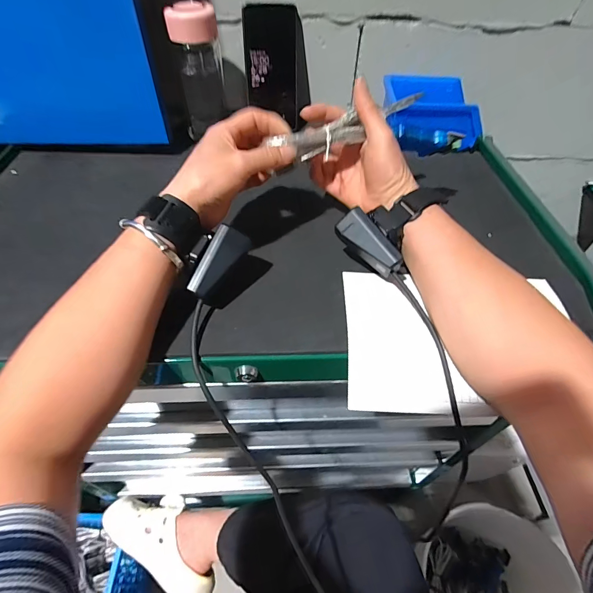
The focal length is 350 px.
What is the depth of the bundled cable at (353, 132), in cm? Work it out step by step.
Edges: (267, 147), (421, 93)
Physical size parallel to the image plane: about 16.6 cm
Apparent size = sqrt((421 - 267)^2 + (147 - 93)^2) = 163 px
Distance = focal length * physical size / apparent size = 350 * 16.6 / 163 = 35.6 cm
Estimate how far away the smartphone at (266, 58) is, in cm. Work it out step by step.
Edges: (291, 5), (292, 129)
Physical size parallel to the image plane: about 18.6 cm
Apparent size = sqrt((292 - 291)^2 + (129 - 5)^2) = 124 px
Distance = focal length * physical size / apparent size = 350 * 18.6 / 124 = 52.5 cm
